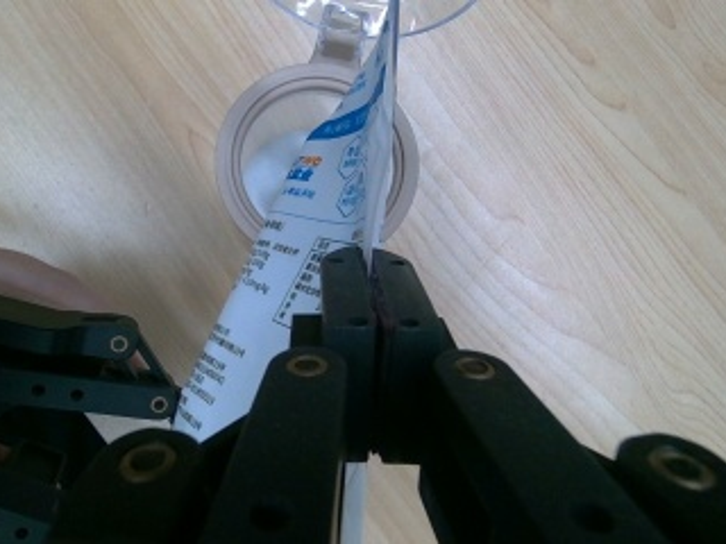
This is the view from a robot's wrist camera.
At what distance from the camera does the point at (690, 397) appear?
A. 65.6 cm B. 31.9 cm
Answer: B. 31.9 cm
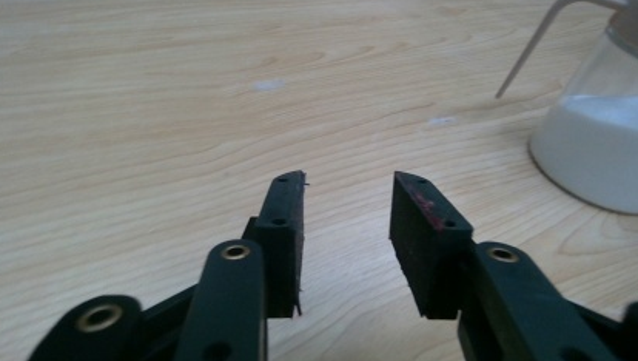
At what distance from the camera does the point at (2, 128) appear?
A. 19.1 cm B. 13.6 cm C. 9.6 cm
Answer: A. 19.1 cm
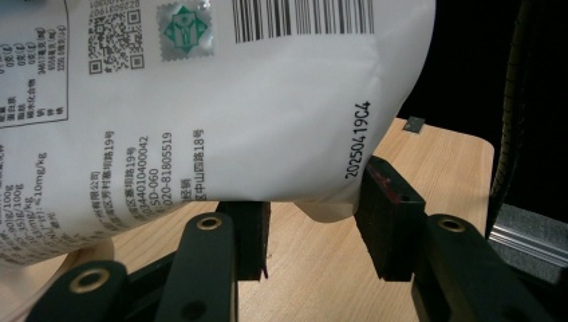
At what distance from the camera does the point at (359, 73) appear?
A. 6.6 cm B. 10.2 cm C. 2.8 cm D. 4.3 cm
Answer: A. 6.6 cm
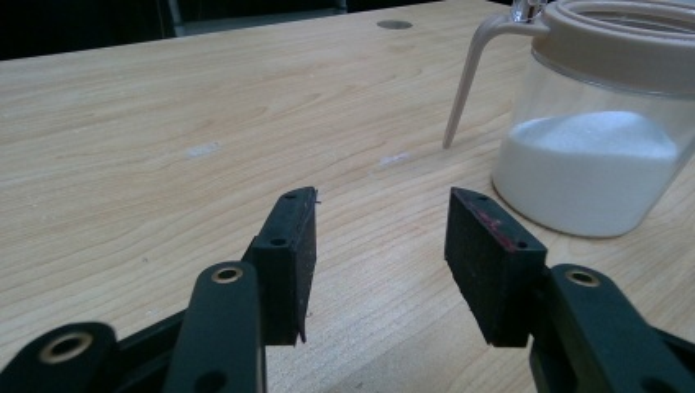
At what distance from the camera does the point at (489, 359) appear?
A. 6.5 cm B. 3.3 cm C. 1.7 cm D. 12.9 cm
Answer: D. 12.9 cm
